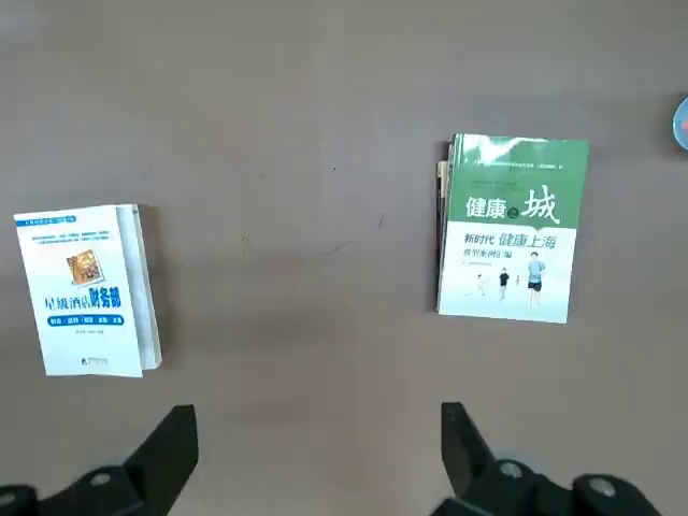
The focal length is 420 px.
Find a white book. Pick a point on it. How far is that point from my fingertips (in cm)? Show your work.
Where the fingertips would meet: at (322, 405), depth ≈ 15.6 cm
White book: at (86, 289), depth ≈ 57.4 cm
Forward = object depth - fingertip depth = 57.4 - 15.6 = 41.8 cm
Right of the fingertips ≈ -35.1 cm
Down from the fingertips ≈ -1.3 cm
Straight-line distance = √(forward² + right² + down²) = √(41.8² + (-35.1)² + (-1.3)²) = 54.6 cm
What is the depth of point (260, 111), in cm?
57.2
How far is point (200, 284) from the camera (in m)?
0.607
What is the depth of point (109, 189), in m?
0.591
